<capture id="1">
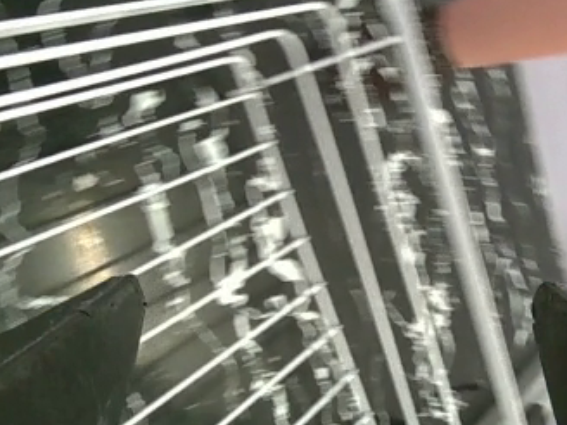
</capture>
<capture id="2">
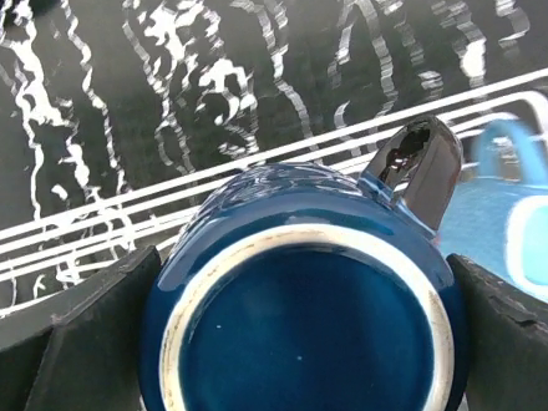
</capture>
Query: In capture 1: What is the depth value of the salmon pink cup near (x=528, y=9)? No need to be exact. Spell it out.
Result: Fifty-one centimetres
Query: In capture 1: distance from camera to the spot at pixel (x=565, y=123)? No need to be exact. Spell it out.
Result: Seventy-four centimetres
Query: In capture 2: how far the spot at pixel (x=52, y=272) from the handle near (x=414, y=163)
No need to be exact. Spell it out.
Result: Twenty-nine centimetres
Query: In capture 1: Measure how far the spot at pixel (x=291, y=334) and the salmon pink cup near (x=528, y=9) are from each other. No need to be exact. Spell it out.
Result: Thirty-one centimetres
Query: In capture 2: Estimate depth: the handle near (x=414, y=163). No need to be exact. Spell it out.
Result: Fourteen centimetres
